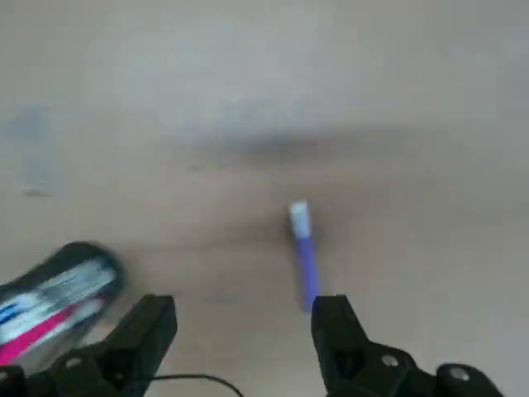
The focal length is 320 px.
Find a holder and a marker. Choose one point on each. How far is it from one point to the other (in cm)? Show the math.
Holder: pixel (57, 298), depth ≈ 28.8 cm
Marker: pixel (302, 255), depth ≈ 34.3 cm
Difference across the image ≈ 23.1 cm
Depth difference = 34.3 - 28.8 = 5.5 cm
Total distance = √(difference across the image² + depth difference²) = √(23.1² + 5.5²) = 23.7 cm
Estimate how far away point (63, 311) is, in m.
0.29
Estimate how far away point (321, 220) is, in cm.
33.3
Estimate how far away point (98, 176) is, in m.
0.32
